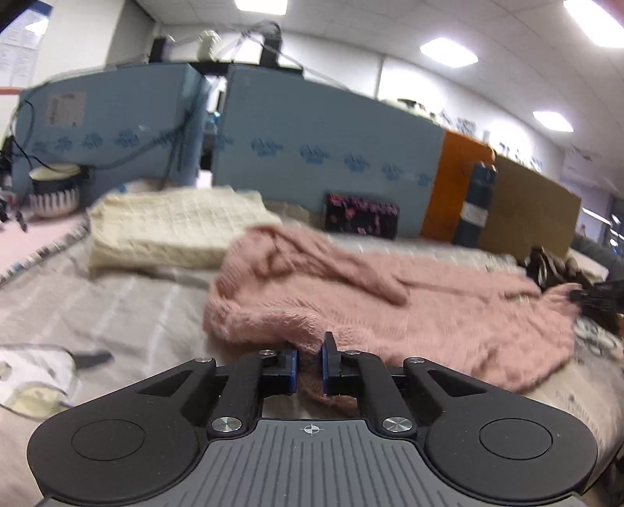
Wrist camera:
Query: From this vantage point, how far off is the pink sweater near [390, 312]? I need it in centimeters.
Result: approximately 26.6 centimeters
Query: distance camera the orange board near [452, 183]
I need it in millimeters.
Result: approximately 632 millimeters
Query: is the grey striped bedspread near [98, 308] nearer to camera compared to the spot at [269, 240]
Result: yes
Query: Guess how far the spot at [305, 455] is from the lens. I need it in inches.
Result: approximately 2.0 inches
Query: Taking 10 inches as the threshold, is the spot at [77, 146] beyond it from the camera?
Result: yes
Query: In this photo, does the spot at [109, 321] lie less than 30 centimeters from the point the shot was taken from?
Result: yes
